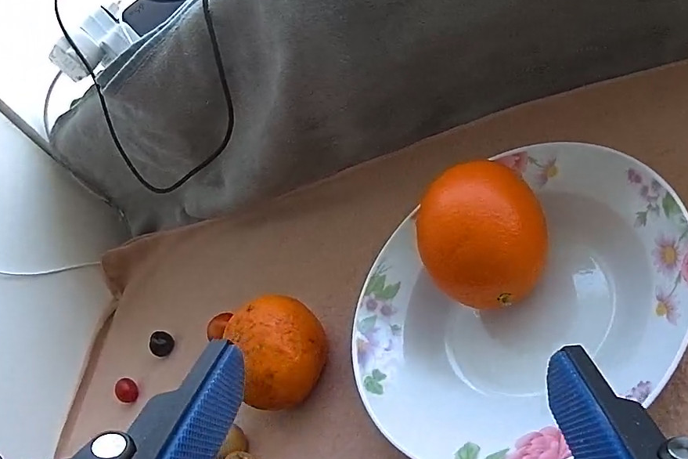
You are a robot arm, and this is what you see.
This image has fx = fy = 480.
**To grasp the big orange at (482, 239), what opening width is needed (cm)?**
Around 6.4 centimetres.

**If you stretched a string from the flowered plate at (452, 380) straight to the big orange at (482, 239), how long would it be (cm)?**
Around 7.6 centimetres.

